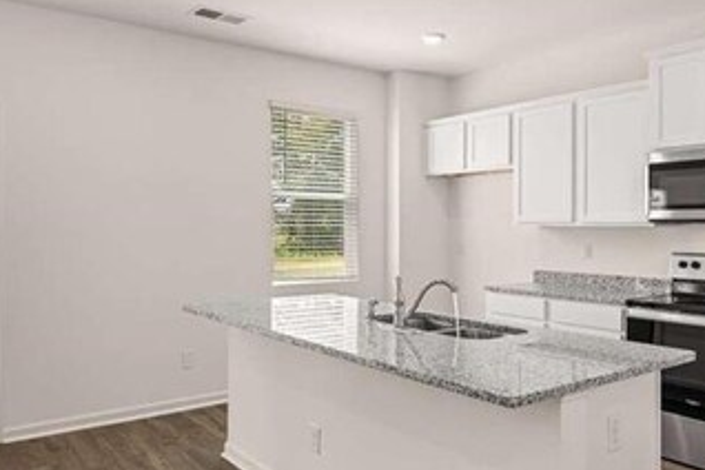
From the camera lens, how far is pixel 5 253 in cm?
389

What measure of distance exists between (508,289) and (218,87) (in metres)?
2.66

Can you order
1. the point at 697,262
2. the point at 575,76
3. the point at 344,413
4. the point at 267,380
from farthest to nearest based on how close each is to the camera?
the point at 575,76, the point at 697,262, the point at 267,380, the point at 344,413

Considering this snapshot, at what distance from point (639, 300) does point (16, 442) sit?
3.94 meters

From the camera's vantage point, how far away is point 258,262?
503 cm

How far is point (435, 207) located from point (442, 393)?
12.5 ft

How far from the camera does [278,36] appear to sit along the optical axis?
15.4 ft

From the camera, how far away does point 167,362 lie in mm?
4576

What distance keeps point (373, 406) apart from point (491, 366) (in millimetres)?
764

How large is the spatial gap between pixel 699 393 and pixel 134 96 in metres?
3.99

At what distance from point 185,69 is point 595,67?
3066mm

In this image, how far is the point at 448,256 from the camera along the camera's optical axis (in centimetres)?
607

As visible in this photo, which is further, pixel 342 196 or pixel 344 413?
pixel 342 196

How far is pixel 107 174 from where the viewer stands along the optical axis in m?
4.30

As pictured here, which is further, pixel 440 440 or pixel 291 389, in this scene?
pixel 291 389

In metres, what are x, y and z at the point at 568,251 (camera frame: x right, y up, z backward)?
(1.66, -0.13, -5.08)

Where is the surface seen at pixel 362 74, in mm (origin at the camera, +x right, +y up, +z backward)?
(72, 1438, -5723)

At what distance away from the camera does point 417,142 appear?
5.90 m

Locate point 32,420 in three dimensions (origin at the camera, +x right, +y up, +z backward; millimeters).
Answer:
(-2072, -1193, -3991)

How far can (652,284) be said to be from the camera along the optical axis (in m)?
4.54

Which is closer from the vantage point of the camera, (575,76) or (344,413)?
(344,413)

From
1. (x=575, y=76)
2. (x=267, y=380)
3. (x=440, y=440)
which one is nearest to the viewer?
(x=440, y=440)

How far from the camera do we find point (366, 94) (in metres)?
5.75
